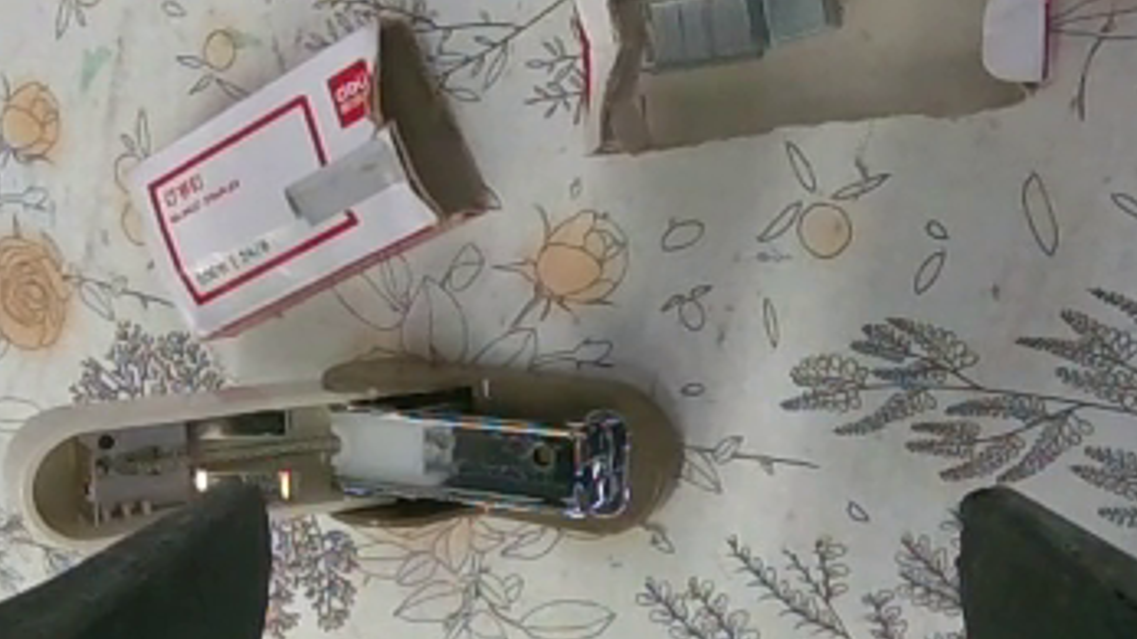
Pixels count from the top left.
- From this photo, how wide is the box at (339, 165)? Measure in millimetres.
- 38 millimetres
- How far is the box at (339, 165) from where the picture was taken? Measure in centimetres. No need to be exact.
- 23 centimetres
